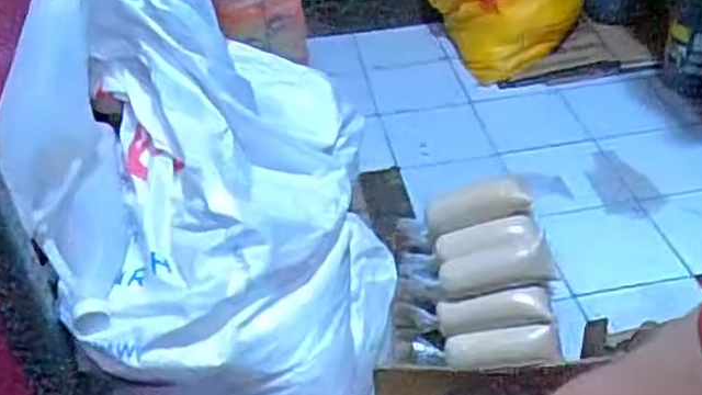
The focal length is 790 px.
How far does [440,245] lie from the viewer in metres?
1.011

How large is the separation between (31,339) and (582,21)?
1410mm

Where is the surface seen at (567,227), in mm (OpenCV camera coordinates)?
(395, 55, 1415)

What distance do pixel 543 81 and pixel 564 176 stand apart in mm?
318

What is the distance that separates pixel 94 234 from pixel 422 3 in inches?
59.92

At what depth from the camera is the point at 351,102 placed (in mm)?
1661

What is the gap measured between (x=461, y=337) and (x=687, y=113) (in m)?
0.845

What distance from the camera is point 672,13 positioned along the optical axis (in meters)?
1.625

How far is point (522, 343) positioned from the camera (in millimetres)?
962

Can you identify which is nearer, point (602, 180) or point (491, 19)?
point (602, 180)

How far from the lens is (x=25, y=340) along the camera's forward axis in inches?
27.70

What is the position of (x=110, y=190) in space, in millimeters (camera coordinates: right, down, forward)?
(-230, -7, 770)

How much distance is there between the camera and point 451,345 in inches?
38.45

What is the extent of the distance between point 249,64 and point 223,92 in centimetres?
33.2

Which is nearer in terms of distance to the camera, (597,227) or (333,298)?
(333,298)

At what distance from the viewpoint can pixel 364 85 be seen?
170.0cm

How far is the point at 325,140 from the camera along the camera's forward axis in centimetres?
113.1

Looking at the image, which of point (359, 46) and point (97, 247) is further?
point (359, 46)

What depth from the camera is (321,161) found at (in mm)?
837

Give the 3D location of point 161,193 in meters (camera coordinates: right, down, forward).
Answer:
(-0.179, -0.004, 0.760)

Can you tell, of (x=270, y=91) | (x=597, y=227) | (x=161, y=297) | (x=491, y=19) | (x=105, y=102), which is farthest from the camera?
(x=491, y=19)

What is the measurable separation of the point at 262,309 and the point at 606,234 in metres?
0.914

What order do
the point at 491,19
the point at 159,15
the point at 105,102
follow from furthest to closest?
the point at 491,19 > the point at 105,102 > the point at 159,15
